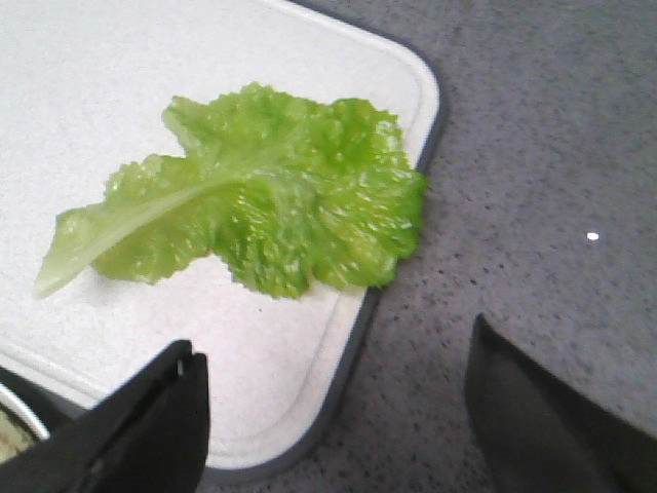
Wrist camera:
> Distance of the ruffled bright green lettuce leaf at pixel (257, 212) from the lens?
Options: 22 cm | 44 cm
22 cm
> Given the spot at pixel (265, 425) and the spot at pixel (514, 32), return the one closer to the camera.
Options: the spot at pixel (514, 32) | the spot at pixel (265, 425)
the spot at pixel (265, 425)
> Tell me the distance from the camera to the spot at pixel (160, 93).
Options: 3 cm | 6 cm | 13 cm | 27 cm
27 cm
